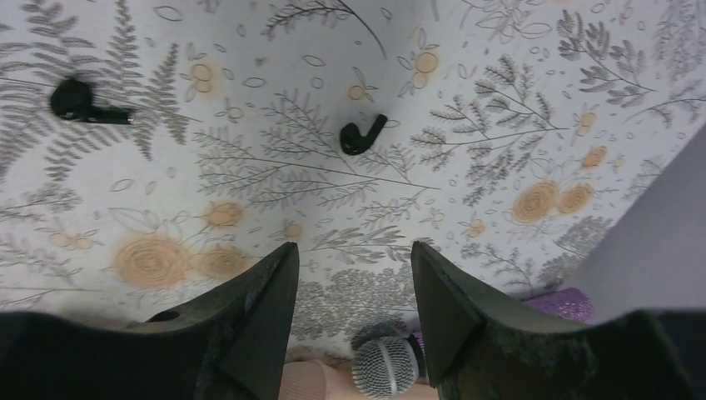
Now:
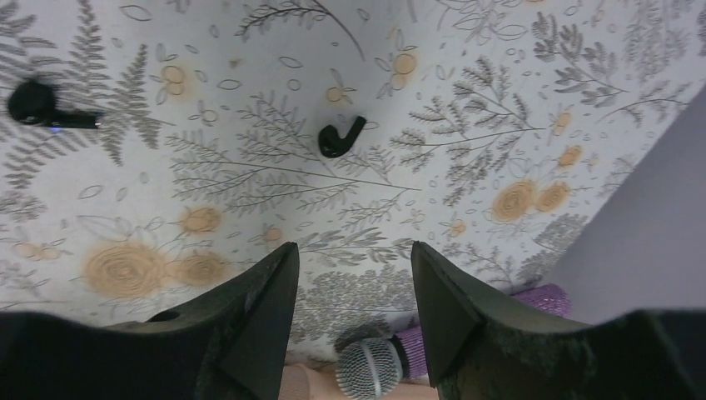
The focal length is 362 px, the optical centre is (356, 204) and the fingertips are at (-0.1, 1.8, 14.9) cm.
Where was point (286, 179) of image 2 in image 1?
[307, 176]
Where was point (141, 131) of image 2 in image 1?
[170, 127]
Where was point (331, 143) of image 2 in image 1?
[352, 141]
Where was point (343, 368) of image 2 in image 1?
[359, 366]
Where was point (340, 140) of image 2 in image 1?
[361, 138]
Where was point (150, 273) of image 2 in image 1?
[175, 265]
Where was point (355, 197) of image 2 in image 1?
[375, 195]
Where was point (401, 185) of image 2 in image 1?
[421, 184]
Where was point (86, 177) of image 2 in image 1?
[118, 170]
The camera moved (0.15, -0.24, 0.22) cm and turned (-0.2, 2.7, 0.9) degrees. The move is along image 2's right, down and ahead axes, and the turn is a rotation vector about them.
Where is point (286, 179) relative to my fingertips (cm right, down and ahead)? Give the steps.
In image 1: (307, 176)
Lens distortion: small
With the camera's turn undone = (307, 176) rotated by (0.2, -2.7, -0.9) degrees = (289, 175)
Parallax in y = 175 - 179 = -4 px, too small to triangulate
Depth ~ 21.4 cm
Right of the camera = (x - centre x) * depth / focal length = (286 - 356) * 21.4 / 362 = -4.1 cm
Down from the camera = (y - centre y) * depth / focal length = (179 - 204) * 21.4 / 362 = -1.5 cm
Offset = (right, down, depth) - fingertips = (-4.1, -1.5, 21.4) - (-0.1, 1.8, 14.9) = (-4.0, -3.3, 6.5) cm
Between the fingers? no
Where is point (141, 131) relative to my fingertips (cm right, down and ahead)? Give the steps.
In image 1: (170, 127)
Lens distortion: small
With the camera's turn undone = (170, 127) rotated by (0.2, -2.7, -0.9) degrees = (146, 127)
Parallax in x = 146 - 141 = 5 px, too small to triangulate
Depth ~ 17.4 cm
Right of the camera = (x - centre x) * depth / focal length = (141 - 356) * 17.4 / 362 = -10.3 cm
Down from the camera = (y - centre y) * depth / focal length = (131 - 204) * 17.4 / 362 = -3.5 cm
Offset = (right, down, depth) - fingertips = (-10.3, -3.5, 17.4) - (-0.1, 1.8, 14.9) = (-10.2, -5.3, 2.5) cm
Between the fingers? no
